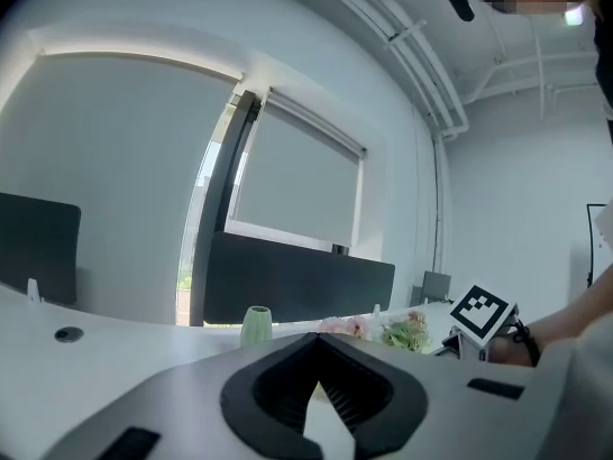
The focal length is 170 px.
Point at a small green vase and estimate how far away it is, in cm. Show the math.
Location: (256, 328)
Edge pixels: (241, 326), (272, 326)
Apparent span = 272 - 241 = 31 px
Physical span ~ 4.9 cm
Distance = focal length * physical span / apparent span = 170 * 4.9 / 31 = 26.9 cm
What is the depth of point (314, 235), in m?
0.84
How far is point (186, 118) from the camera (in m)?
0.43
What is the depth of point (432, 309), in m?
0.98
